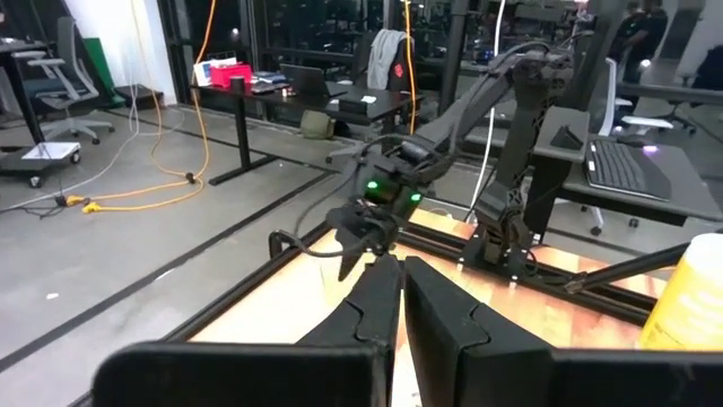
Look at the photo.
farther object (the spot at (656, 19) | the spot at (621, 113))	the spot at (656, 19)
distant one of the spot at (341, 336), the spot at (339, 131)	the spot at (339, 131)
nearer the camera, the spot at (458, 89) or the spot at (90, 154)	the spot at (458, 89)
